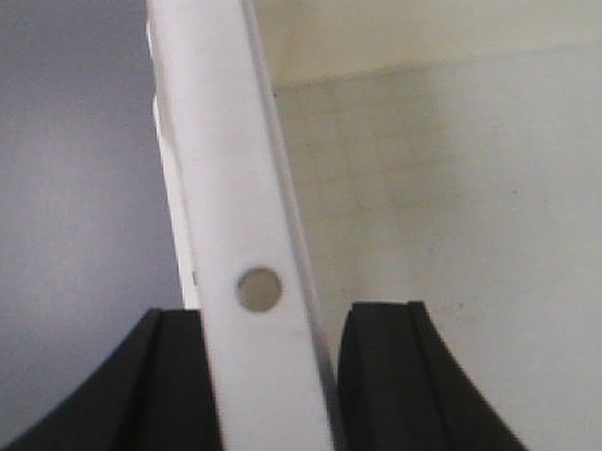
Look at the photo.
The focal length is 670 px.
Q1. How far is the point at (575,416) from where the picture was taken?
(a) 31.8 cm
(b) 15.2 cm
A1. a

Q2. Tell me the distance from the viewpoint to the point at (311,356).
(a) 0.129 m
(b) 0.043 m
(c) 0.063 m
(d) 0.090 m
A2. d

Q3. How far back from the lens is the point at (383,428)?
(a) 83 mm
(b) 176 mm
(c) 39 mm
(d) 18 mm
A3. a

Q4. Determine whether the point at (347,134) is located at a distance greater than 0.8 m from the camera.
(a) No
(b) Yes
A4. a

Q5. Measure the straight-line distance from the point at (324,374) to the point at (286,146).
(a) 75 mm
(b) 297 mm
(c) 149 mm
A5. b

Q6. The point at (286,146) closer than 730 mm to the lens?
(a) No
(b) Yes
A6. b

